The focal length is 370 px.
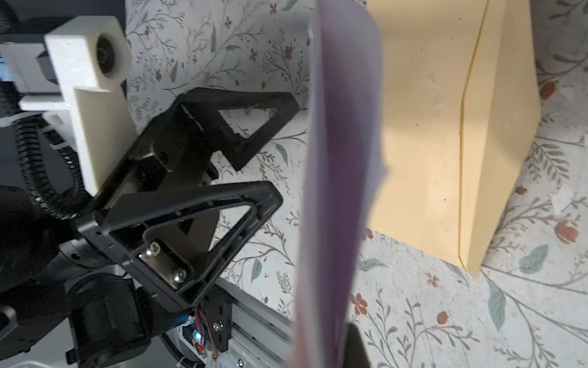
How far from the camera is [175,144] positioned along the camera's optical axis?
0.254 m

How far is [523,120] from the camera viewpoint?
216 millimetres

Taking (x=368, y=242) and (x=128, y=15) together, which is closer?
(x=368, y=242)

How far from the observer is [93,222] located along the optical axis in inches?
7.84

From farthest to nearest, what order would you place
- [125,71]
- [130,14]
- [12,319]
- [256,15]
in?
[130,14] > [256,15] > [12,319] > [125,71]

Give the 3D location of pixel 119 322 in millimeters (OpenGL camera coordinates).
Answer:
(-194, -143, -476)

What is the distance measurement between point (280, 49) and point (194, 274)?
0.776 feet

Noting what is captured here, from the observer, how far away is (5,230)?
0.235m

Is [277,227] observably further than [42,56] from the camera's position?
Yes

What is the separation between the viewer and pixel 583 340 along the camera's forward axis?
0.702 feet

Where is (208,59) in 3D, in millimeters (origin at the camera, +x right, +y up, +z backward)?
(-106, 150, -474)

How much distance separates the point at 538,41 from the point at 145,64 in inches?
22.43

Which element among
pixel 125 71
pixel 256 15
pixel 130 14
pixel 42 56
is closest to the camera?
pixel 42 56

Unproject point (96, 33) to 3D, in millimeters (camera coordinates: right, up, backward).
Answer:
(-100, 73, -196)

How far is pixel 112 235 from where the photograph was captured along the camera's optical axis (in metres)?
0.195

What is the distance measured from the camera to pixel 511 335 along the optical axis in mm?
245

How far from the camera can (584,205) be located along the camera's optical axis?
20.0cm

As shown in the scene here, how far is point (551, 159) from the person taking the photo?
0.208m

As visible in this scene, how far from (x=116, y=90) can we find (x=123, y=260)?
0.091m

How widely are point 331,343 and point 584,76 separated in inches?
8.11

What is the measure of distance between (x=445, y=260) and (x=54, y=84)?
26.1 centimetres

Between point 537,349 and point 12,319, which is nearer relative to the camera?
point 537,349

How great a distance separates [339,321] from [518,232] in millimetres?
197
